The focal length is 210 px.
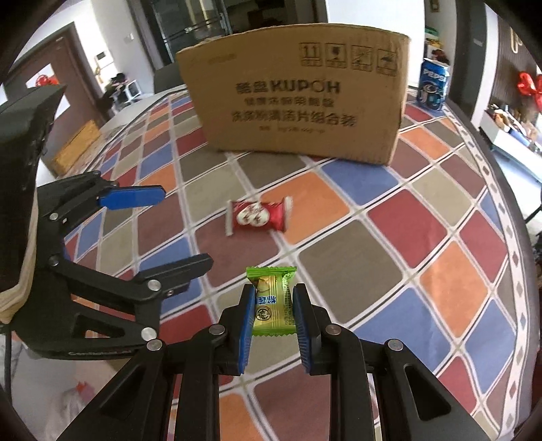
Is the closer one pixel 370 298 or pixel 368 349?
pixel 368 349

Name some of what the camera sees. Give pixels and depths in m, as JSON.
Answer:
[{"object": "small green foil-wrapped snack", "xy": [271, 299], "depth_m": 0.109}, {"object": "brown cardboard box", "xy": [298, 91], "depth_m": 0.160}, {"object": "checkered-cloth bench", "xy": [440, 237], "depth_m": 0.151}]

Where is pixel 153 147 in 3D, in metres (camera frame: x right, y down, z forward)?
(-0.232, -0.166, 0.331)

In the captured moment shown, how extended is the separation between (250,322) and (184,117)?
0.456 meters

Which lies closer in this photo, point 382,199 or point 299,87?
point 299,87

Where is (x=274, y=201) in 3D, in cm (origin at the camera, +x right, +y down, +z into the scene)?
(0.1, -3.1, 20.3)

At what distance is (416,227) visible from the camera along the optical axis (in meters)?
0.162

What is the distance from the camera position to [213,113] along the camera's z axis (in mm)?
207

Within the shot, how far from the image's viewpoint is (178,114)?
16.18 inches

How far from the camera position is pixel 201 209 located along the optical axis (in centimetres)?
21.5

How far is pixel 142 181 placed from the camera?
0.273 meters

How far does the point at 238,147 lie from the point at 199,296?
18.3 centimetres

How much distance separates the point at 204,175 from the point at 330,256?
0.599ft

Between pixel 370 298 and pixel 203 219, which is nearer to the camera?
pixel 370 298

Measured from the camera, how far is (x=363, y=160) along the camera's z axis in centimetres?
20.6

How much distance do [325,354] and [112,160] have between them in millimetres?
546

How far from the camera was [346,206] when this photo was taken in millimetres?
186

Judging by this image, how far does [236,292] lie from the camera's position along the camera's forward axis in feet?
0.524
